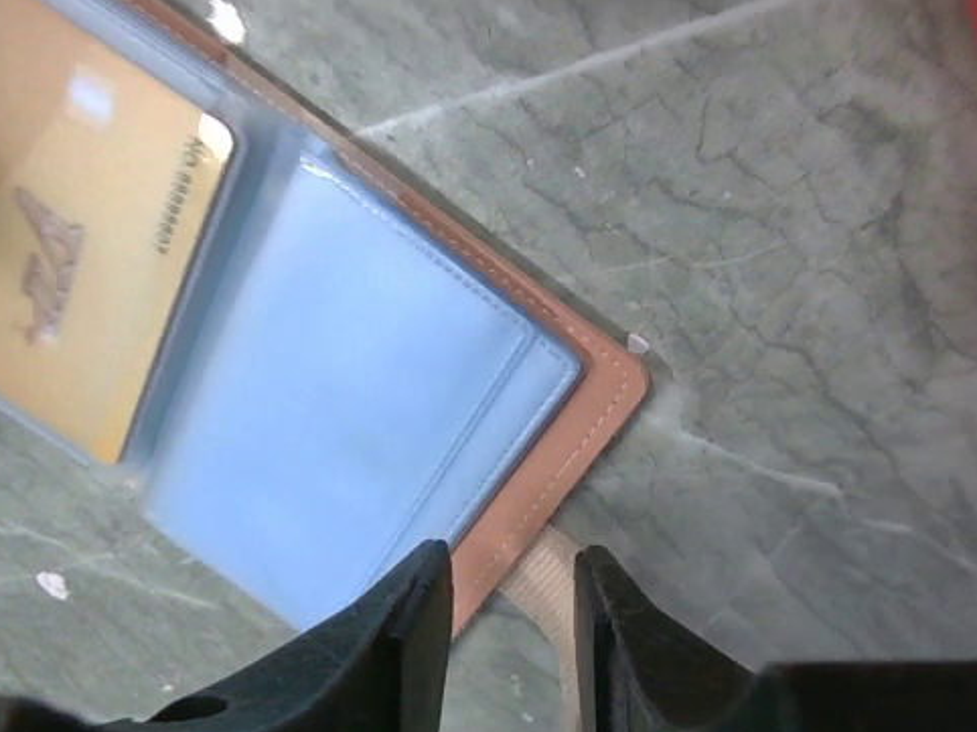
TCP to the gold VIP card at column 84, row 171 along tool axis = 0.06 metres
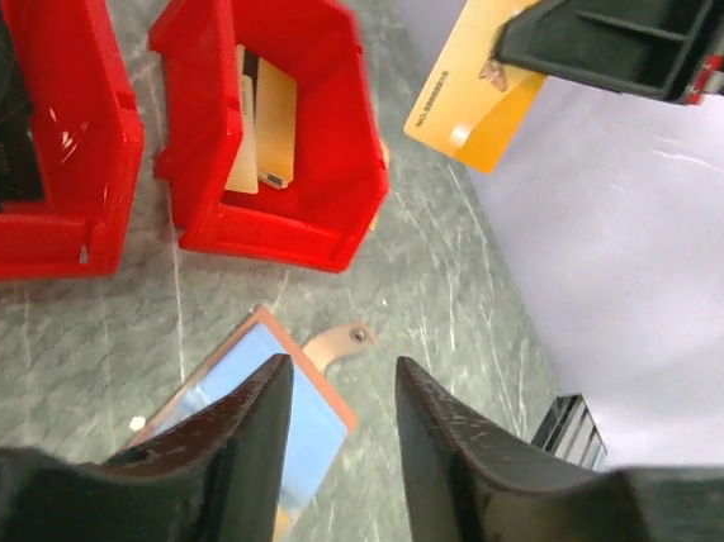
TCP to the gold VIP card at column 473, row 101 along tool axis = 0.13 metres
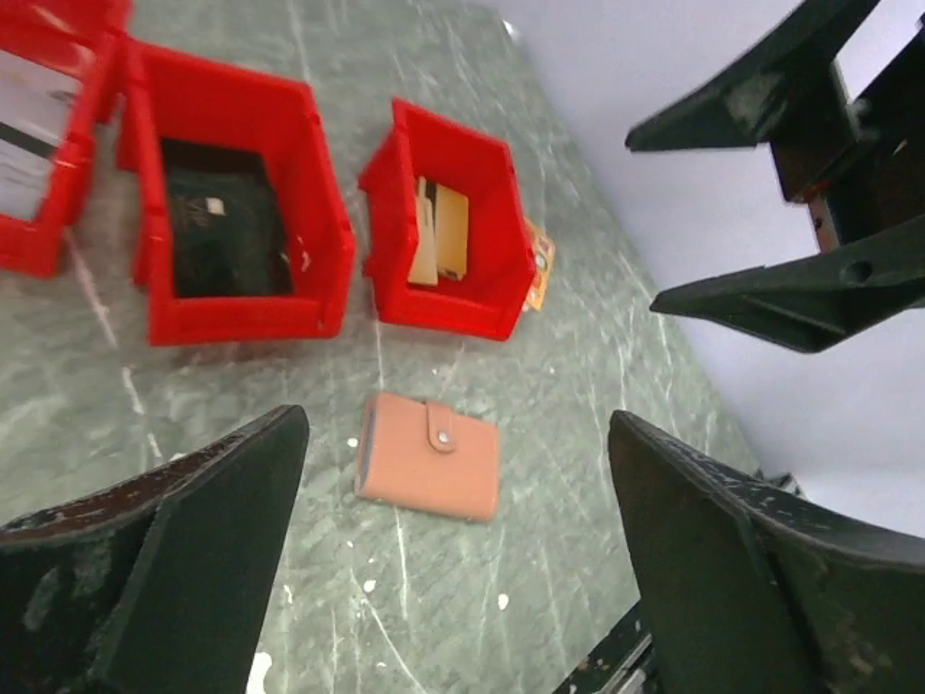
TCP to the card holder at column 428, row 459 along tool axis = 0.12 metres
